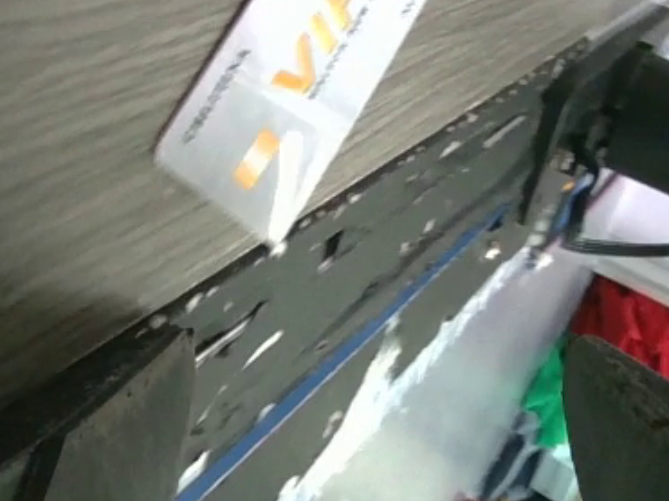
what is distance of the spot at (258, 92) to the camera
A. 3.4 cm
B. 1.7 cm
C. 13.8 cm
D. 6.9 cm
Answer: C
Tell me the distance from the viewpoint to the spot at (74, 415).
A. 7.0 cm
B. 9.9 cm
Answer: B
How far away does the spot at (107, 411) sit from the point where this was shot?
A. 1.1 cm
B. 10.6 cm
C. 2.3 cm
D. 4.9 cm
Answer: B
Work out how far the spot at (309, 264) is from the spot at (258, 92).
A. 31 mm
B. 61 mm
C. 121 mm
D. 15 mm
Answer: B
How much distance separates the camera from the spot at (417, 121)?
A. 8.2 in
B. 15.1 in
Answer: A
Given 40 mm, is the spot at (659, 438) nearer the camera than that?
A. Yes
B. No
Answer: B
